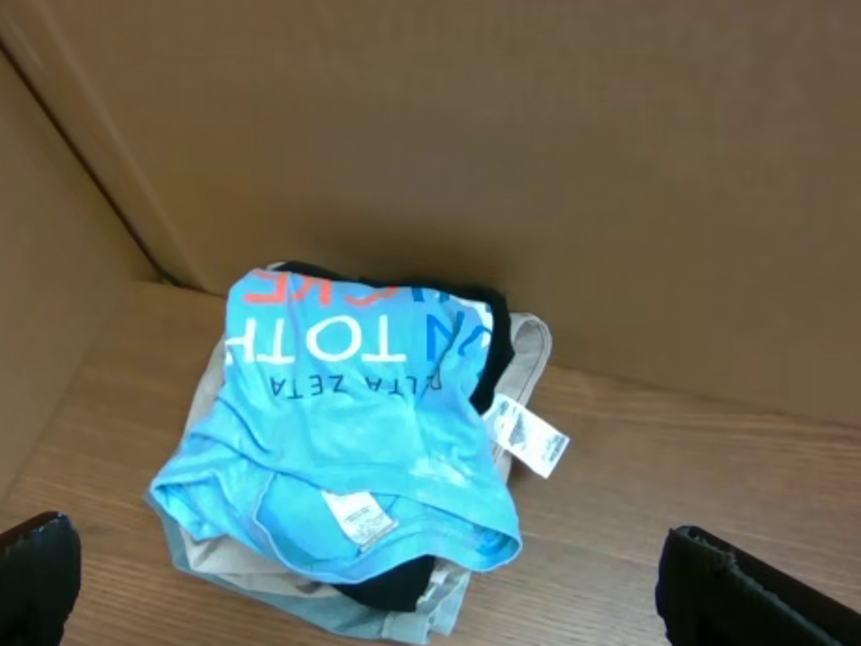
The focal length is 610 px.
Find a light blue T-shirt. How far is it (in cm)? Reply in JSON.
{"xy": [343, 416], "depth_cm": 41.0}
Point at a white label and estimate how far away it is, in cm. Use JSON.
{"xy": [364, 521], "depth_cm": 37.3}
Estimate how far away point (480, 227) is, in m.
0.43
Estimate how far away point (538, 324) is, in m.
0.52
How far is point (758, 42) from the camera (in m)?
0.27
